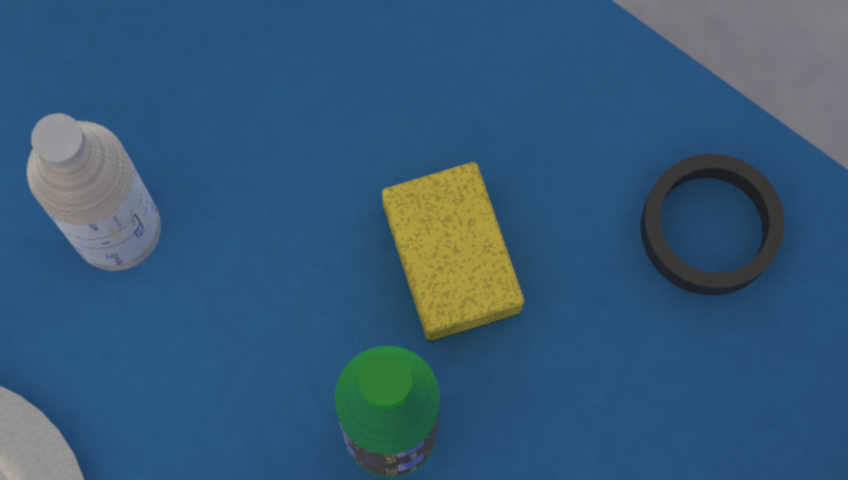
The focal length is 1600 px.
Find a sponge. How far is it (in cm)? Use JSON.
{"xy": [452, 252], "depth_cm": 109.2}
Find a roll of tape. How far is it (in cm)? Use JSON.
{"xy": [735, 177], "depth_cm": 112.9}
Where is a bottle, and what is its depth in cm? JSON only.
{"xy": [92, 192], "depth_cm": 98.2}
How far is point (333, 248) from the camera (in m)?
1.130
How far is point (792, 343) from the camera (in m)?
1.113
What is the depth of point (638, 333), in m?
1.115
